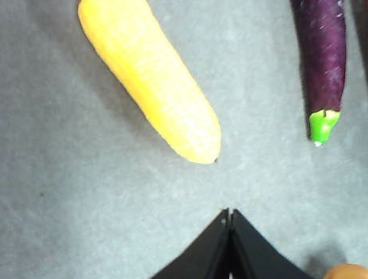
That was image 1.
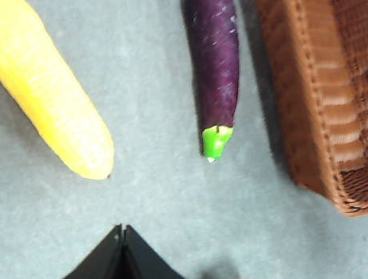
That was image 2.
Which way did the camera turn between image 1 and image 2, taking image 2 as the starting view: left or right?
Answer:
left
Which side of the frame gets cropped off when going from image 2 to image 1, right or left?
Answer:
right
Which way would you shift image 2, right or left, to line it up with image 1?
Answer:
right
